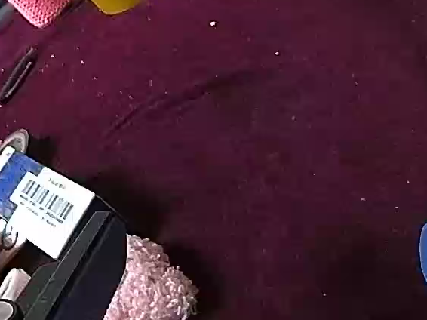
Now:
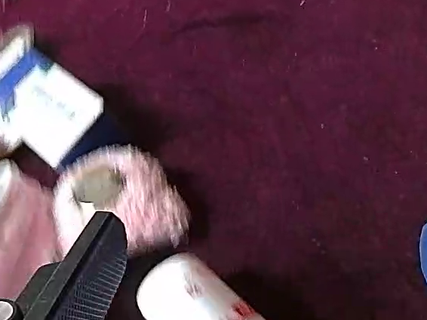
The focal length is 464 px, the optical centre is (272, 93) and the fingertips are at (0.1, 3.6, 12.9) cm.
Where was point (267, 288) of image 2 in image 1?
out of view
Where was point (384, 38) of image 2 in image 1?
[362, 69]
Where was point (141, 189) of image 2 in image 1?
[141, 275]
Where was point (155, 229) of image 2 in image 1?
[161, 308]
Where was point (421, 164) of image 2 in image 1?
[416, 187]
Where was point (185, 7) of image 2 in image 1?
[166, 80]
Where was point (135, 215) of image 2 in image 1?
[138, 298]
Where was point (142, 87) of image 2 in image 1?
[134, 169]
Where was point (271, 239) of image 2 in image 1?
[277, 300]
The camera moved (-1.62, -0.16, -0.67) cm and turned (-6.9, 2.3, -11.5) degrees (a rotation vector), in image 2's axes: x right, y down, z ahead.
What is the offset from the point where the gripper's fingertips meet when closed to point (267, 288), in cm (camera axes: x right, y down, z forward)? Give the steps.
Match in image 1: out of view, so can't triangulate
Estimated depth ~ 15.4 cm
Right of the camera ~ -0.2 cm
Down from the camera ~ 6.9 cm
Offset = (right, down, depth) - fingertips = (-0.2, 6.9, 15.4) - (0.1, 3.6, 12.9) = (-0.3, 3.3, 2.5) cm
Between the fingers? no
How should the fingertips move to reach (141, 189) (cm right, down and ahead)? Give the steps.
Match in image 1: (141, 275)
Lens distortion: too large to triangulate
Estimated depth ~ 17.2 cm
Right of the camera ~ -5.1 cm
Down from the camera ~ 3.7 cm
Offset = (right, down, depth) - fingertips = (-5.1, 3.7, 17.2) - (0.1, 3.6, 12.9) = (-5.2, 0.1, 4.3) cm
Between the fingers? no
